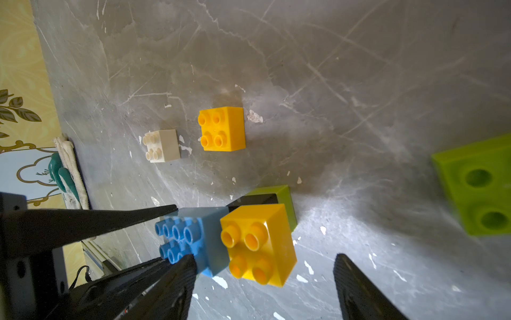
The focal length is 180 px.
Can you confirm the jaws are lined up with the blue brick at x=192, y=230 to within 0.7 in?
no
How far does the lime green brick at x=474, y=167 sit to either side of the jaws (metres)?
0.083 m right
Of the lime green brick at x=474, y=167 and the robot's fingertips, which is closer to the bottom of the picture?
the robot's fingertips
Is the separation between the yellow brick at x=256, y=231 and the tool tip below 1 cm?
no
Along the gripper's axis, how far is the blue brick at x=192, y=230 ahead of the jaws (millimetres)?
8 mm
